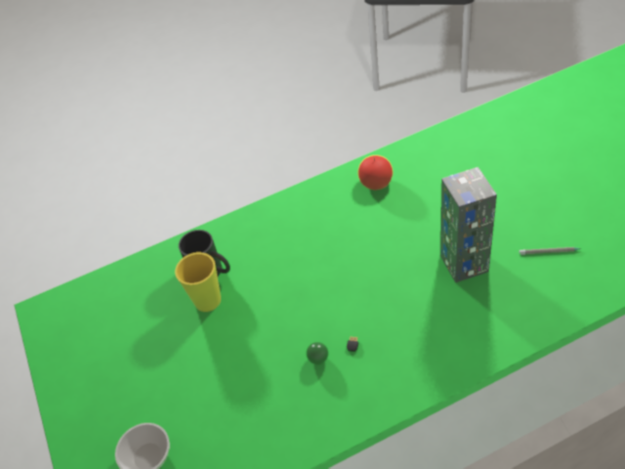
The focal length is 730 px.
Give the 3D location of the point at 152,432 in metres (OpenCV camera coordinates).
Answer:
(-0.268, 0.332, 1.217)

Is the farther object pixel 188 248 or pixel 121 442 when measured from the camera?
pixel 188 248

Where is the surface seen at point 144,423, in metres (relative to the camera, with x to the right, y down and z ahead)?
(-0.282, 0.316, 1.212)

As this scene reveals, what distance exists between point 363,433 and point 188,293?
16.16 inches

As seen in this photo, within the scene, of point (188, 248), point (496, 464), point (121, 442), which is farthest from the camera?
point (188, 248)

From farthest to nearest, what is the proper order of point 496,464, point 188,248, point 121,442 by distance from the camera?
point 188,248 > point 121,442 > point 496,464

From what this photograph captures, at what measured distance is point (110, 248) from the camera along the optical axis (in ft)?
9.168

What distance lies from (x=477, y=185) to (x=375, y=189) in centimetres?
32.7

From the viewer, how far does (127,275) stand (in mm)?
1474

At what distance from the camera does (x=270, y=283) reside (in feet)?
4.643

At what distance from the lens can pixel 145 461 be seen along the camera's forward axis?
1.200m

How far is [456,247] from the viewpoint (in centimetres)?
128.7

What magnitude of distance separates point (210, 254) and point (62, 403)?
376 millimetres

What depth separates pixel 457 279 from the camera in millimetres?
1358

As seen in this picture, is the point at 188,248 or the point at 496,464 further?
the point at 188,248

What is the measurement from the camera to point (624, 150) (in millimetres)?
1532

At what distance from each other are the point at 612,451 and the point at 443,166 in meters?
0.890

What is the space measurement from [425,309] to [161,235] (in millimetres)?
1676

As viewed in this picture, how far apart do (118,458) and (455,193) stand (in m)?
0.707

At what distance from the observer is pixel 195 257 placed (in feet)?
4.455

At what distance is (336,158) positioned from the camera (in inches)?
116.89

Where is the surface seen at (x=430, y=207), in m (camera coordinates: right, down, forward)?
(0.242, -0.055, 1.494)
